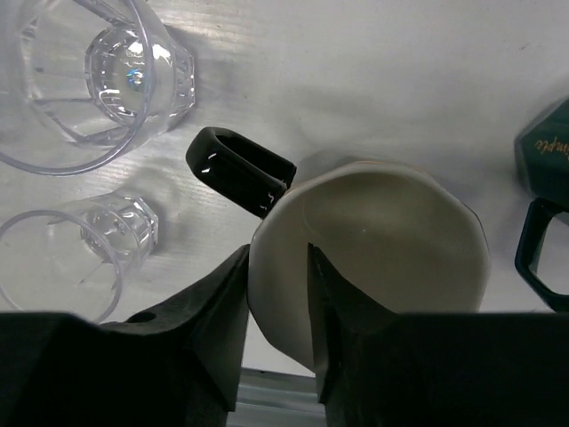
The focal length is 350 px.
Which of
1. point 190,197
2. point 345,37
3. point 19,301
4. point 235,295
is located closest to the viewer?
point 235,295

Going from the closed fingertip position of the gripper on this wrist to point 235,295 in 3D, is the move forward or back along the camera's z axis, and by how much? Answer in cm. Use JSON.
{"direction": "back", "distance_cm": 4.2}

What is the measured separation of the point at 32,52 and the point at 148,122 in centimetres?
7.7

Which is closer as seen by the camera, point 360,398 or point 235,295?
point 360,398

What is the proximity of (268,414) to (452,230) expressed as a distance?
22.4 centimetres

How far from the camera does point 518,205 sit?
227 millimetres

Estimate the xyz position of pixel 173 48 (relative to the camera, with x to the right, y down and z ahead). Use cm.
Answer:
(-6.9, -9.6, 20.3)

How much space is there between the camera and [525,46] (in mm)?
200

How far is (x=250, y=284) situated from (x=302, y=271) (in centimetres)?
3.7

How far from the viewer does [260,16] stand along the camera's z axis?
198mm

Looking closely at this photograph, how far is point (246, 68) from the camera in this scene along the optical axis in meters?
0.21

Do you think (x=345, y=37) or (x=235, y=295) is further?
(x=345, y=37)

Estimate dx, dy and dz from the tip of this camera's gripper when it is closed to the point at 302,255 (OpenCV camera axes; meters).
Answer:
(0.011, 0.002, 0.013)

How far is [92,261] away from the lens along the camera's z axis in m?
0.24

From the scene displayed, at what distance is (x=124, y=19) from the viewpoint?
0.655 ft

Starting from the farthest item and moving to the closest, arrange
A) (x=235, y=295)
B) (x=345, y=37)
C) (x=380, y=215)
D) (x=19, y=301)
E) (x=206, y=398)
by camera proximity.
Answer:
(x=19, y=301)
(x=345, y=37)
(x=380, y=215)
(x=235, y=295)
(x=206, y=398)

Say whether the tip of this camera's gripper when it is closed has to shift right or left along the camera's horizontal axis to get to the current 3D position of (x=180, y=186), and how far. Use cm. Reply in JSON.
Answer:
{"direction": "left", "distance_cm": 6.7}

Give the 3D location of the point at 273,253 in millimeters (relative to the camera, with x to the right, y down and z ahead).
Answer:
(-7, 16, 137)

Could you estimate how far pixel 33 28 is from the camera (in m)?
0.20

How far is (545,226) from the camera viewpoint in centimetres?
19.0

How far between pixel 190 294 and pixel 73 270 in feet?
0.66

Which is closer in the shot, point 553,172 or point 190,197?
point 553,172

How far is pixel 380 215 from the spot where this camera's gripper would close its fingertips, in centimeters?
5.5

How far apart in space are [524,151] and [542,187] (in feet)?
0.09

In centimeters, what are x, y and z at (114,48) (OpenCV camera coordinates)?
(-10.5, -9.6, 20.4)

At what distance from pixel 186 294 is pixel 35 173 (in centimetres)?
20.0

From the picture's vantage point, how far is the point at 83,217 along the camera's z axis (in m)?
0.23
